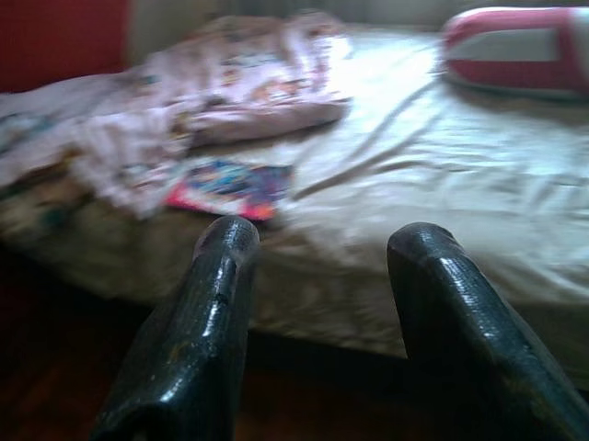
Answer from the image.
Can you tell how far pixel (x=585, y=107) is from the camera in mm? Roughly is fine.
931 millimetres.
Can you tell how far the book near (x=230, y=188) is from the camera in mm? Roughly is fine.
683 millimetres.
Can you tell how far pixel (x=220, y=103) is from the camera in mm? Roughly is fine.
858 millimetres.
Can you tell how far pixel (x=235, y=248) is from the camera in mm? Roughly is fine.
83 millimetres.
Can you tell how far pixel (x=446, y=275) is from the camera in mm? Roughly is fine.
71 millimetres.
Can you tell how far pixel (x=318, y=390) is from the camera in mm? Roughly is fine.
836 millimetres.
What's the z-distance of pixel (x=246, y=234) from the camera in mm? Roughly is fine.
96 millimetres.
